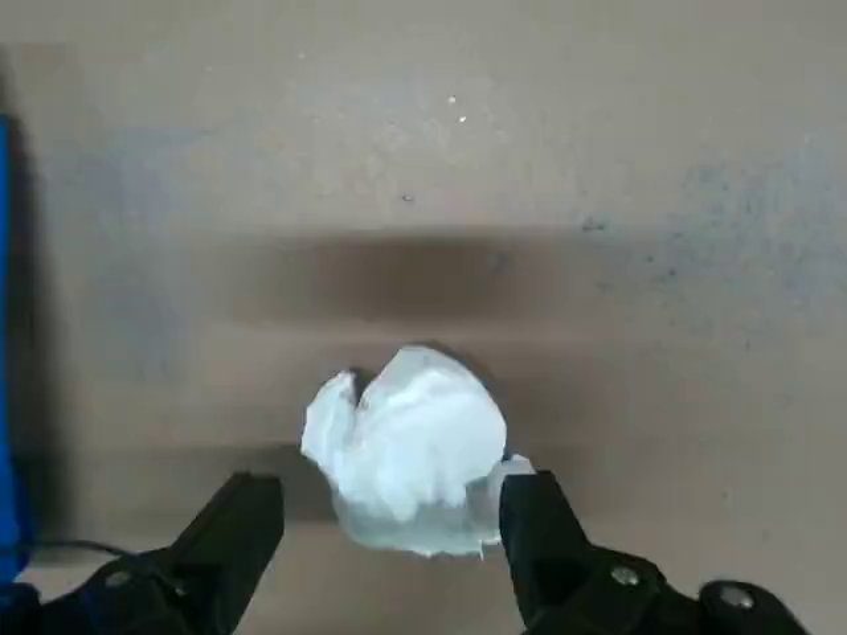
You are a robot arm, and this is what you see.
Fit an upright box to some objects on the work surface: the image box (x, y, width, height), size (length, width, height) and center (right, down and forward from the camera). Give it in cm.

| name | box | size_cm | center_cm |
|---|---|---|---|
| crumpled white tissue | [300, 347, 232, 209] | [6.7, 6.1, 2.4] | [-0.2, 4.6, 17.0] |

